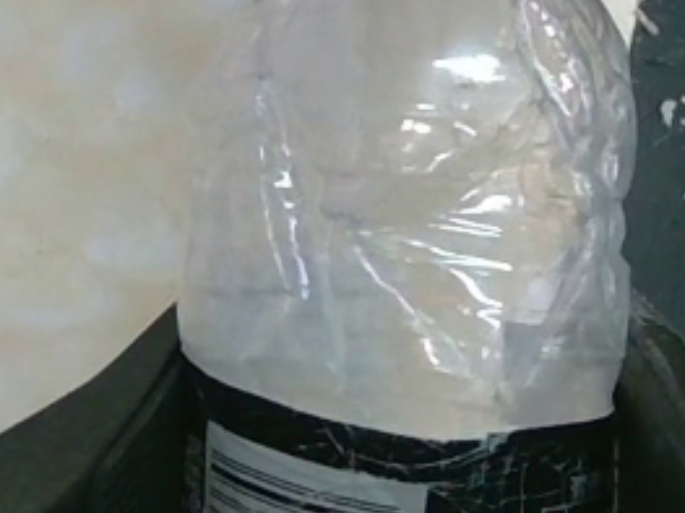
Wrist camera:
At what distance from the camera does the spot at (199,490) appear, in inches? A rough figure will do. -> 4 inches
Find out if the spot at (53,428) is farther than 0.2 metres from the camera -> no
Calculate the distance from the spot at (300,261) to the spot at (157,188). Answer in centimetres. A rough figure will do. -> 13 centimetres
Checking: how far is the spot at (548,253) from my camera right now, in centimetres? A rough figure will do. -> 10 centimetres
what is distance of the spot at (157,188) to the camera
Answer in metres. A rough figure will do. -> 0.23 metres
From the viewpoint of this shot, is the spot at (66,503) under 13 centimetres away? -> yes
